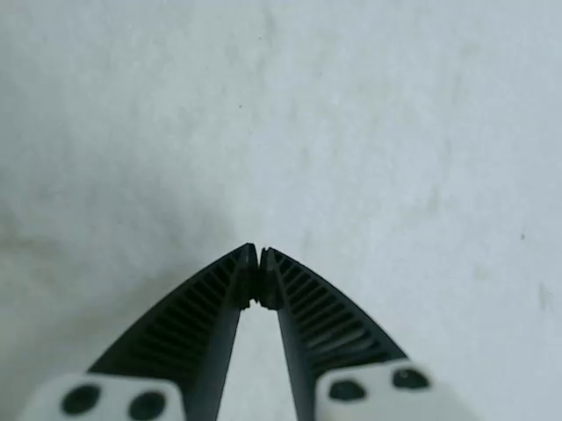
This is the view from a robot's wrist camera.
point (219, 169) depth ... 0.16 m
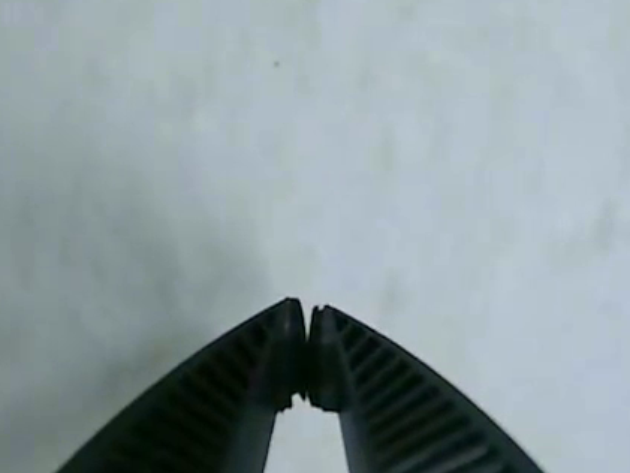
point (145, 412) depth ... 0.10 m
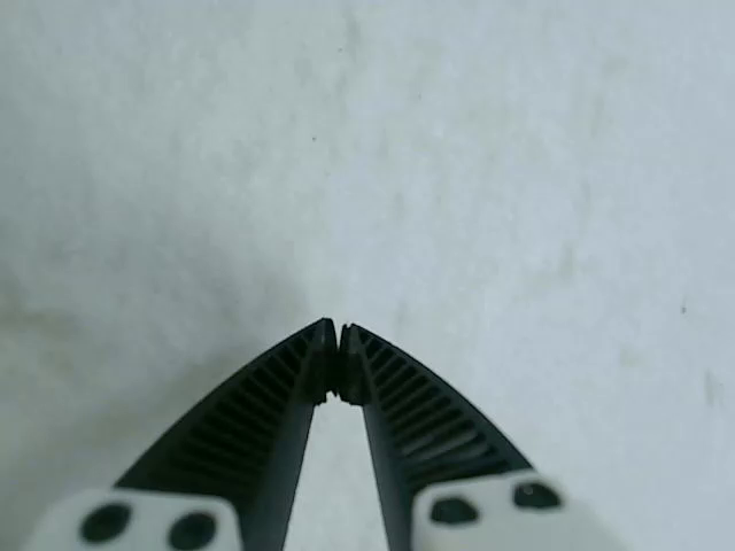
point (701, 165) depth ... 0.22 m
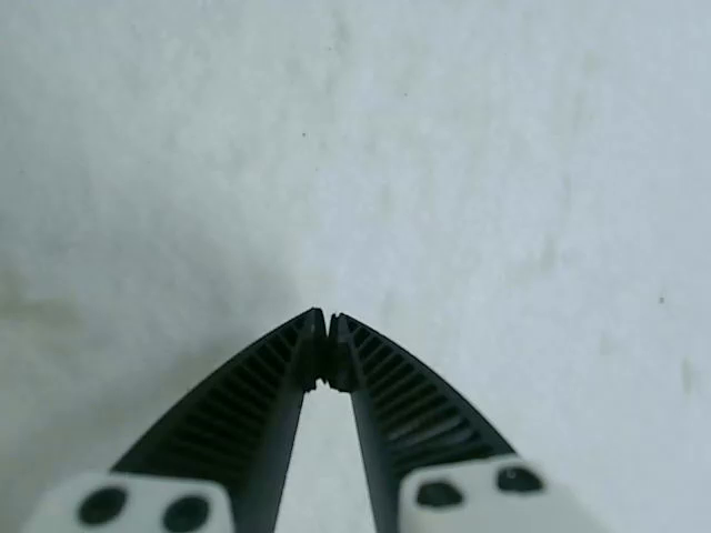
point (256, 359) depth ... 0.11 m
